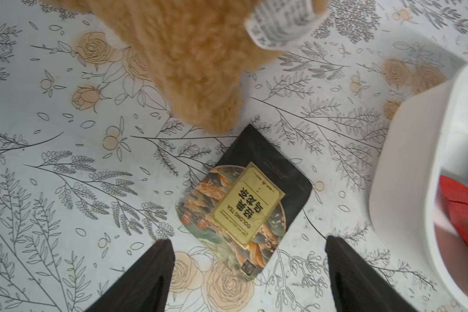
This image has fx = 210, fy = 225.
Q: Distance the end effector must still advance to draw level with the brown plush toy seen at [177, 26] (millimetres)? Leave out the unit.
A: 16
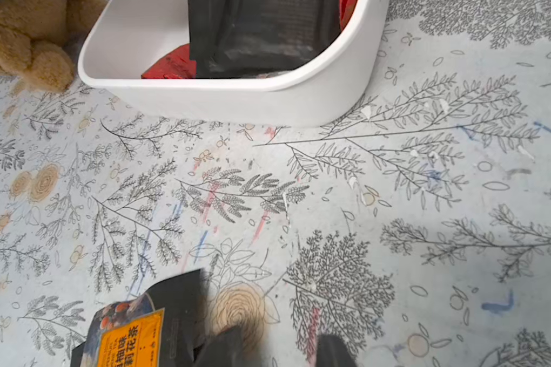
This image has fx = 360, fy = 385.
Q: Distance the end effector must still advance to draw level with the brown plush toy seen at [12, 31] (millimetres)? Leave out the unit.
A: 326
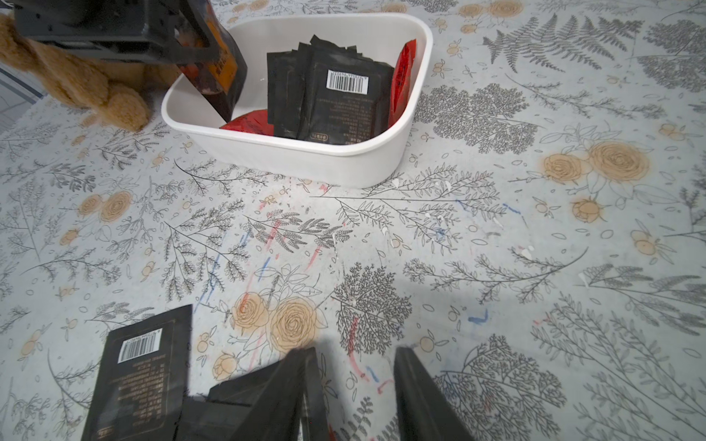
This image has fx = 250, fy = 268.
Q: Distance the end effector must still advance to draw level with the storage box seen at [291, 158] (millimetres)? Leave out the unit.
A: 144
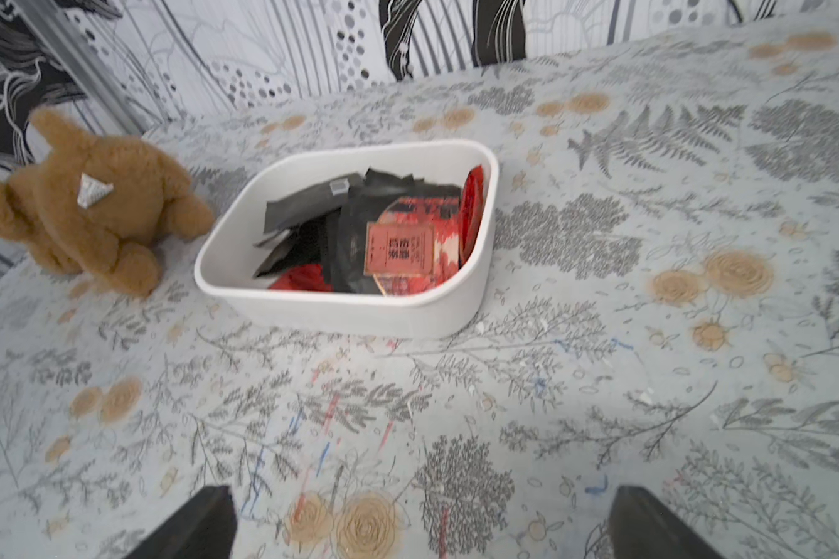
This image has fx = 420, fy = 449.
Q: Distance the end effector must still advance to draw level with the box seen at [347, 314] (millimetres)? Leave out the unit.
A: 194
